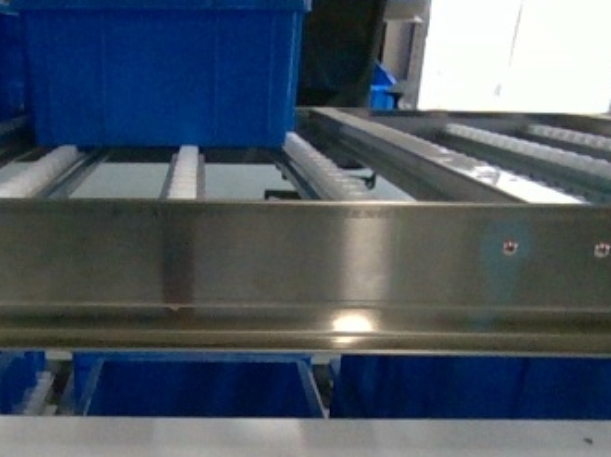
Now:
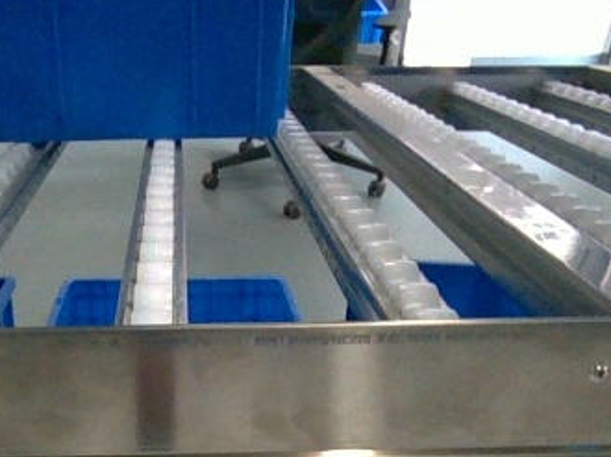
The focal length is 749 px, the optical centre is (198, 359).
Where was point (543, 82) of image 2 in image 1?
[527, 125]
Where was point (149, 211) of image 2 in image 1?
[176, 176]
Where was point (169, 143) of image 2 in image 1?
[193, 148]
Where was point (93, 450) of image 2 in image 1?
[131, 299]
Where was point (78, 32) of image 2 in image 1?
[121, 54]
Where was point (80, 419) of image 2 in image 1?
[123, 272]
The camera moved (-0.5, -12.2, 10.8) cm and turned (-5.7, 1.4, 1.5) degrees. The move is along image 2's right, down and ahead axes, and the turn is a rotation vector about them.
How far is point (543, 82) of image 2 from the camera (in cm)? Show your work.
In image 1: (527, 125)
Lens distortion: small
With the camera's turn undone = (527, 125) rotated by (5.7, -1.4, -1.5) degrees = (510, 35)
Parallax in y = 35 - 82 = -47 px
Pixels from centre = 35 - 359 = -324 px
Depth = (focal length * move down - pixels from centre * move ahead) / parallax = (749 * (-12.2) - (-324) * 10.8) / (-47) = (-9137.8 - (-3499.2)) / (-47) = -5638.6 / (-47) = 120.0 cm
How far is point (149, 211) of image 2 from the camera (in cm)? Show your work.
In image 1: (176, 176)
Lens distortion: small
With the camera's turn undone = (176, 176) rotated by (5.7, -1.4, -1.5) degrees = (151, 95)
Parallax in y = 95 - 211 = -116 px
Pixels from centre = 95 - 359 = -264 px
Depth = (focal length * move down - pixels from centre * move ahead) / parallax = (749 * (-12.2) - (-264) * 10.8) / (-116) = (-9137.8 - (-2851.2)) / (-116) = -6286.6 / (-116) = 54.2 cm
